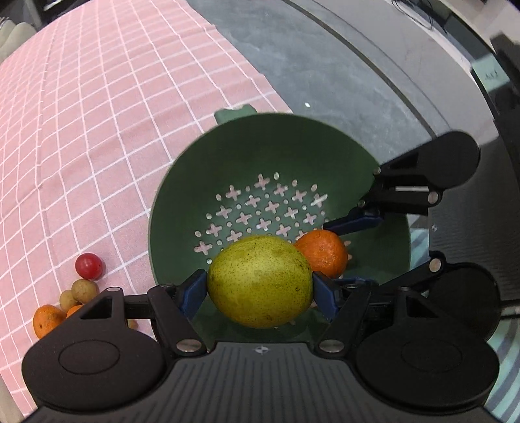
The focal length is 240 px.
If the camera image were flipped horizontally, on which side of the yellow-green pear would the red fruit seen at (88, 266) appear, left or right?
right
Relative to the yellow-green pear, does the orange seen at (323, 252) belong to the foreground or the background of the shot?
the background
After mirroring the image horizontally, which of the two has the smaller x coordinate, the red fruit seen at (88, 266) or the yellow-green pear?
the yellow-green pear
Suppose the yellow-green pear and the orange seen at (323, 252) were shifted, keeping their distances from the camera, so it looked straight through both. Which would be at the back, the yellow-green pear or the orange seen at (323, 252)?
the orange
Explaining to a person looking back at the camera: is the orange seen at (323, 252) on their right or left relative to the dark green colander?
left
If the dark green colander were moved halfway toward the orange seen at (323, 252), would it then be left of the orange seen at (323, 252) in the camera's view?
yes
